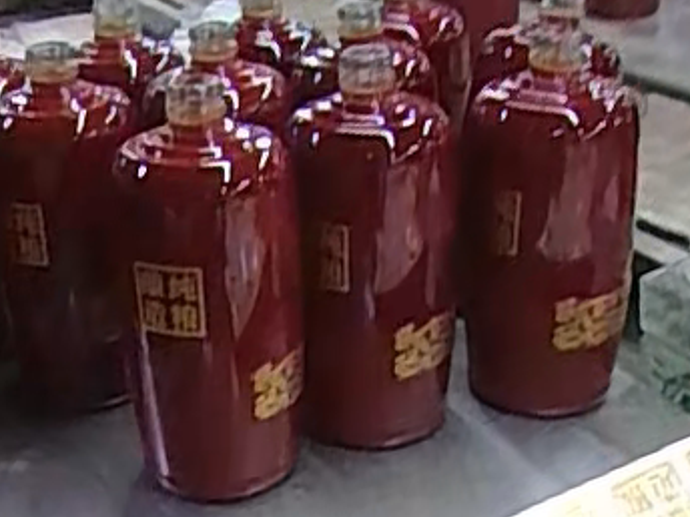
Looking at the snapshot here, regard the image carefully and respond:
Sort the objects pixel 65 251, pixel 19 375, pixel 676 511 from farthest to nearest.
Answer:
pixel 19 375 > pixel 65 251 > pixel 676 511

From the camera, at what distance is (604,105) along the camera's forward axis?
57.5 cm

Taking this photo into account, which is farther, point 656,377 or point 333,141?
point 656,377

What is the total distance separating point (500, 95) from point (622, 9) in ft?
2.492

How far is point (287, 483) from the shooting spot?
1.836 ft

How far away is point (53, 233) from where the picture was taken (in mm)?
591

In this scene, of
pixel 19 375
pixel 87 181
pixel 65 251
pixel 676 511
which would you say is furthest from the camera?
pixel 19 375

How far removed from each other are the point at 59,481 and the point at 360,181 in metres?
0.213

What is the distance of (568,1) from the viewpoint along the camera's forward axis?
27.90 inches

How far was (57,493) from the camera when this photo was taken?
567 mm

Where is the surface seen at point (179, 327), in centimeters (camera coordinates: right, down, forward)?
(-7.3, 3.0, 50.9)

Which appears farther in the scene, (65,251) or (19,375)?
(19,375)

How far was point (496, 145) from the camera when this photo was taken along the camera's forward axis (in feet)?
1.882

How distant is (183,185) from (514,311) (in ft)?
0.655

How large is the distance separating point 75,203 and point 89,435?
128 millimetres

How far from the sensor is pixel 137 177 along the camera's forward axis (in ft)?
1.703

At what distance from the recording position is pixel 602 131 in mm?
577

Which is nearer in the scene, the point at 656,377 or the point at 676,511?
the point at 676,511

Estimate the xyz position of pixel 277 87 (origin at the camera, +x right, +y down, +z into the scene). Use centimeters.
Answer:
(-3.7, -9.6, 64.8)

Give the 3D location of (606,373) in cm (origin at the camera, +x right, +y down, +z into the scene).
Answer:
(14.0, 6.2, 63.7)

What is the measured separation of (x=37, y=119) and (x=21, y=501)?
0.648ft

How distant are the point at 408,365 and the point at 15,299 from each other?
9.28 inches

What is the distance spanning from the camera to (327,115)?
569mm
